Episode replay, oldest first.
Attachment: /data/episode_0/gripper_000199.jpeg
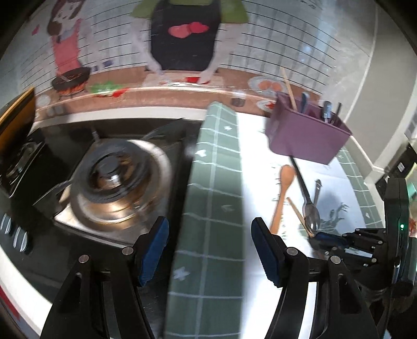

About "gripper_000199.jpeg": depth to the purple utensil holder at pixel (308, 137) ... 0.26 metres
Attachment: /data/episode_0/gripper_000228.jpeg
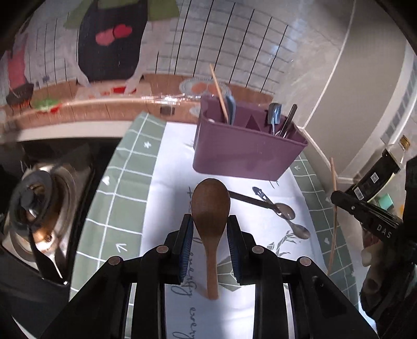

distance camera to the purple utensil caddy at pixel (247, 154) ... 0.24 metres
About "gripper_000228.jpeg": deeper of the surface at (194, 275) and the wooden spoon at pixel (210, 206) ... The surface at (194, 275)
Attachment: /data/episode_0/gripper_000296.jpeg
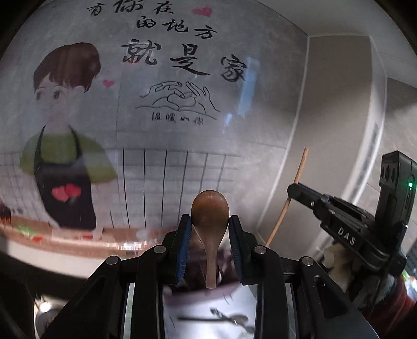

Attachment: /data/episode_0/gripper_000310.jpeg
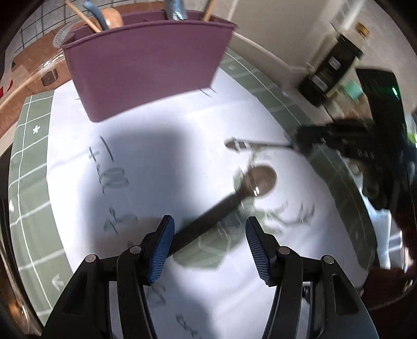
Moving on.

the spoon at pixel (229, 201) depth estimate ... 0.15 metres
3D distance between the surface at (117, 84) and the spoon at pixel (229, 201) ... 0.16 metres
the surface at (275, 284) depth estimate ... 0.06 metres
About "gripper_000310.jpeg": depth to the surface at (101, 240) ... 0.10 metres
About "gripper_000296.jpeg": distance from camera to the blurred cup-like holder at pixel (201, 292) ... 0.25 metres
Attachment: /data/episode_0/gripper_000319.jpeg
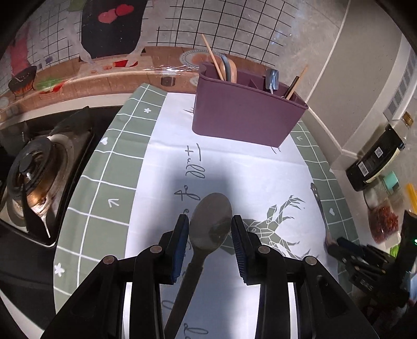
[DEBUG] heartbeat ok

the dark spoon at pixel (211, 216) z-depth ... 0.12 metres
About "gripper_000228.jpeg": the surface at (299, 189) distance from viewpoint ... 0.31 metres
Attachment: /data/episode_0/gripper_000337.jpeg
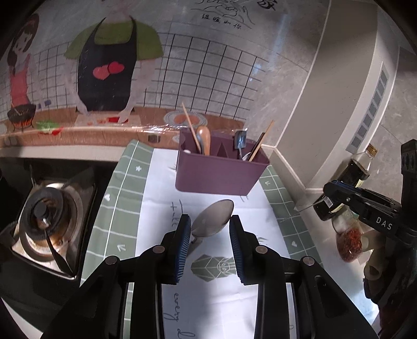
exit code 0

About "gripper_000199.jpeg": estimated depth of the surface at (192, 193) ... 0.21 metres
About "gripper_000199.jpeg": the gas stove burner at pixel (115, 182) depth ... 0.19 metres
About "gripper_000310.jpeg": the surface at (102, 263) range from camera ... 0.06 metres
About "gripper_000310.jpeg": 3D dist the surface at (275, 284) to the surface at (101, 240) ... 0.13 metres
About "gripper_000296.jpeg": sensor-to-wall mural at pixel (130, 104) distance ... 0.23 metres
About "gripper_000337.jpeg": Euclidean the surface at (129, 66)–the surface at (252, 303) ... 0.53 metres
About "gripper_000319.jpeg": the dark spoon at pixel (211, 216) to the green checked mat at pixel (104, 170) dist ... 0.15 metres
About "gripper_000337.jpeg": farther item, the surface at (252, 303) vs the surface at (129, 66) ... The surface at (129, 66)
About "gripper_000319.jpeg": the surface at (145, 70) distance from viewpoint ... 0.29 metres
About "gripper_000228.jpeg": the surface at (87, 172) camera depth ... 0.21 metres
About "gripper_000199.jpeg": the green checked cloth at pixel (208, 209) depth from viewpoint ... 0.20 metres
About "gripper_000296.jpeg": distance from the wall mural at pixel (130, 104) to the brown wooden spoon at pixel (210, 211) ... 0.22 metres
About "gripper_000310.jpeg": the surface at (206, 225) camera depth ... 0.13 metres
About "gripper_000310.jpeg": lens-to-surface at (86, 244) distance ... 0.10 metres
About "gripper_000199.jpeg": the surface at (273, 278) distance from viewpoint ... 0.07 metres
